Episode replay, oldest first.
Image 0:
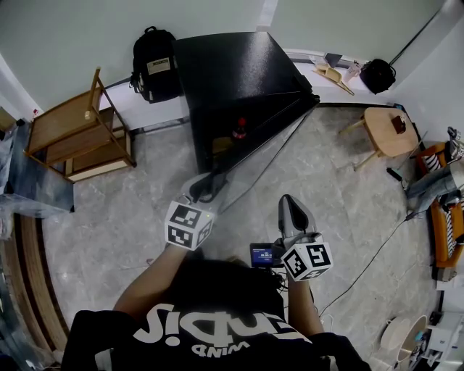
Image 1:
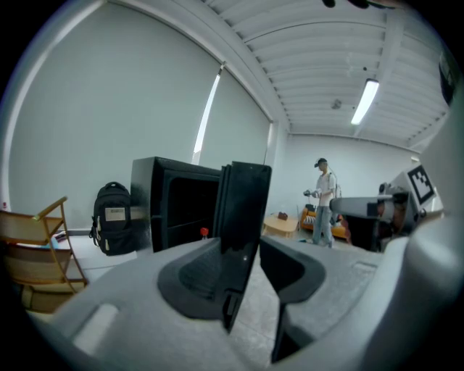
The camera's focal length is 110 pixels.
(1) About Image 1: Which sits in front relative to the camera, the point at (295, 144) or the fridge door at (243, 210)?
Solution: The fridge door at (243, 210).
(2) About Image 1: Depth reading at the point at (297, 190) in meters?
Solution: Around 2.87 metres.
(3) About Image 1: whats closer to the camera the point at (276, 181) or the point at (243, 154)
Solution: The point at (243, 154).
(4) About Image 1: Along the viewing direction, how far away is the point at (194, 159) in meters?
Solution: Around 1.09 metres.
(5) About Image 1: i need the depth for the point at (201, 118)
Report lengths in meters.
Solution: Around 1.05 metres.
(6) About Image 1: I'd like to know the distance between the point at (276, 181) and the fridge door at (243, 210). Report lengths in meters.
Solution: Around 2.73 metres.
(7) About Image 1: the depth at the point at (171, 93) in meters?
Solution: Around 0.73 metres.
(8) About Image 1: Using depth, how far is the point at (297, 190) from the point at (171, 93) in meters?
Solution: Around 3.33 metres.
